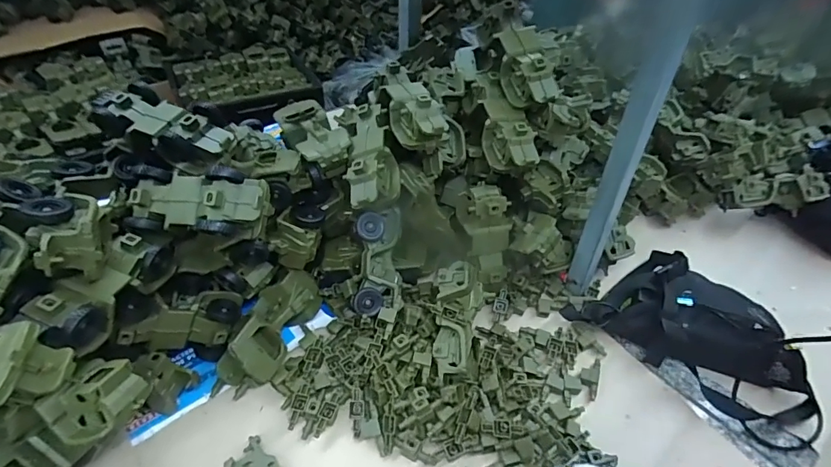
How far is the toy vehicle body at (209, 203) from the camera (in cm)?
57.5
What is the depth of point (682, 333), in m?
0.631
